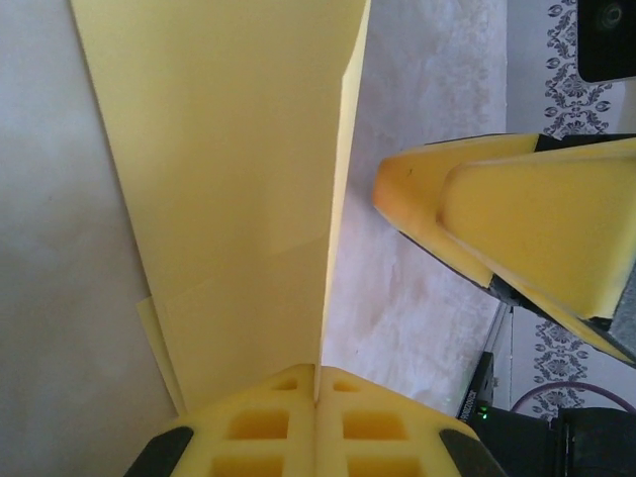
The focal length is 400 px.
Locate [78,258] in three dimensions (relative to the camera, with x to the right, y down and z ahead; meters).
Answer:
(-0.043, 0.004, 0.071)

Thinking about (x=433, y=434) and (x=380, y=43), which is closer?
(x=433, y=434)

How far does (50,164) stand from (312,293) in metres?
0.06

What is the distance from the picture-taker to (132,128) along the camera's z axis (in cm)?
7.5

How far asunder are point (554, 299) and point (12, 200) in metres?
0.10

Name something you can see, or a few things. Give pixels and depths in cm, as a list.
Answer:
- paper (228, 178): 8.9 cm

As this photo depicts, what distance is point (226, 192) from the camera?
0.09 meters

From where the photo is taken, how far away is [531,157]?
87 mm

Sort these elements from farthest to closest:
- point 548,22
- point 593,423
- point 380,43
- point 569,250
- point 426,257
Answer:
point 548,22 > point 593,423 > point 426,257 > point 380,43 > point 569,250

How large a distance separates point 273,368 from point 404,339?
13.4 cm

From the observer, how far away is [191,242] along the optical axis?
0.284ft

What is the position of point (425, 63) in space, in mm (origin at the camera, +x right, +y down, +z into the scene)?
(60, -98, 223)

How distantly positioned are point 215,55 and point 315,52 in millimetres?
24

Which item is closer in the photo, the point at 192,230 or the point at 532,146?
the point at 192,230

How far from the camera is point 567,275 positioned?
79mm

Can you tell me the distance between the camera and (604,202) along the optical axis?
0.07 m

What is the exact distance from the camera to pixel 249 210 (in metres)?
0.09

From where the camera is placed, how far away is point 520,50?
51.0cm
